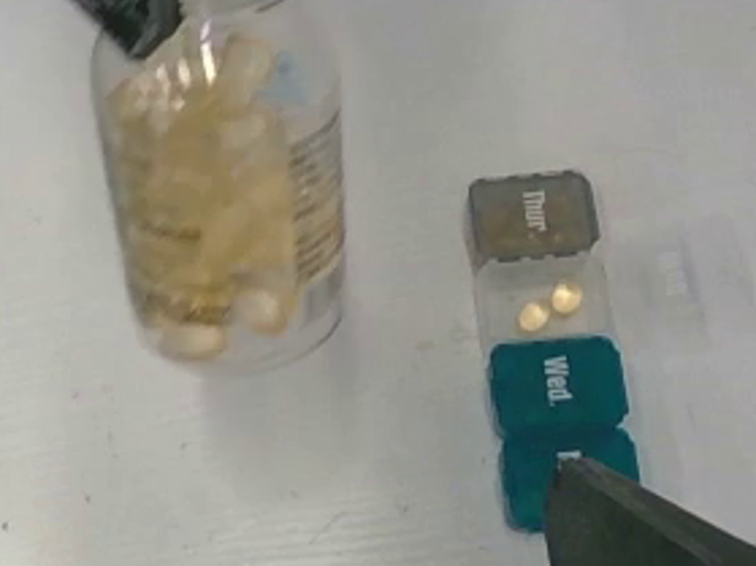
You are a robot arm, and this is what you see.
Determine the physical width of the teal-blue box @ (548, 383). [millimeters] Approximately 28 millimeters.
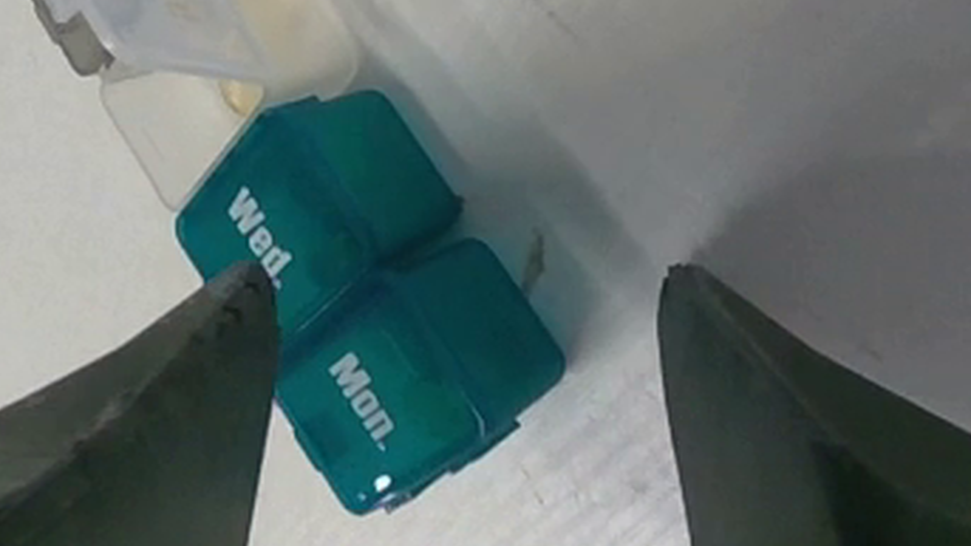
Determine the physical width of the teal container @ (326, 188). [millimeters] Approximately 28 millimeters.
